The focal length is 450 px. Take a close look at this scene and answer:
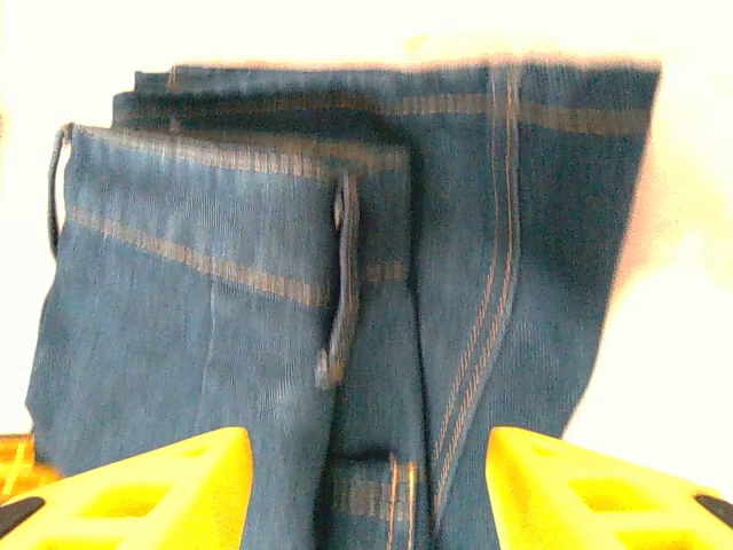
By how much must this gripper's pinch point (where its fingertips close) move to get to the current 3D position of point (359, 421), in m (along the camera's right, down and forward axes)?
(-0.003, 0.015, 0.068)

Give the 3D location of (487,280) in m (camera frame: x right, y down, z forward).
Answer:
(0.042, 0.000, 0.159)

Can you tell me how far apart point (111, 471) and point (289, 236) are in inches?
3.25

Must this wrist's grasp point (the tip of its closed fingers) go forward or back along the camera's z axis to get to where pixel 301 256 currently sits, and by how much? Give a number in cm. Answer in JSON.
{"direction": "forward", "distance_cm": 4.6}

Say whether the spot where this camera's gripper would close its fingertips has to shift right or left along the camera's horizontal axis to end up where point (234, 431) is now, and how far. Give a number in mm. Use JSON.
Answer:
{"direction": "left", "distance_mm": 26}

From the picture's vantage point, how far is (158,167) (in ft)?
0.543

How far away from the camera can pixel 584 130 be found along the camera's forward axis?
0.140 meters

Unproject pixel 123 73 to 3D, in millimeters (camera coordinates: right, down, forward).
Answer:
(-152, -128, 278)

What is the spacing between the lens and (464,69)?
161 millimetres

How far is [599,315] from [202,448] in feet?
0.395

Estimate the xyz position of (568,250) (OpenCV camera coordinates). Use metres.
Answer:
(0.065, -0.009, 0.143)

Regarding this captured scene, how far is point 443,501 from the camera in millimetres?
167

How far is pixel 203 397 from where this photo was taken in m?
0.161

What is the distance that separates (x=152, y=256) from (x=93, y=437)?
0.093 metres

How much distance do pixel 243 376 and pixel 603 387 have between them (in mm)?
116

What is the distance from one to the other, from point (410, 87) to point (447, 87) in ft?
0.050

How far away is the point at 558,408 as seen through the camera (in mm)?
148

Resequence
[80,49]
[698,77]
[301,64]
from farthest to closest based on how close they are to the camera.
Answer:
[80,49] → [301,64] → [698,77]

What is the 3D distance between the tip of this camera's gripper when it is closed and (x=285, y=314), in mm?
61

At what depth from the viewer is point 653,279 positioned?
0.134 meters

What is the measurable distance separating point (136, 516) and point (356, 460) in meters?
0.100

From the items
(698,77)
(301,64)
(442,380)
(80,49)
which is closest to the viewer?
(698,77)

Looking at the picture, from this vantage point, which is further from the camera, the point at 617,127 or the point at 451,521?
the point at 451,521

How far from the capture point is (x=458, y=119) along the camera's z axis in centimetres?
16.1

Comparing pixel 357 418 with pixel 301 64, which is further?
pixel 301 64

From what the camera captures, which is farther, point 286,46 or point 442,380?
point 286,46

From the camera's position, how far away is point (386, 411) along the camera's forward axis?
0.532 ft
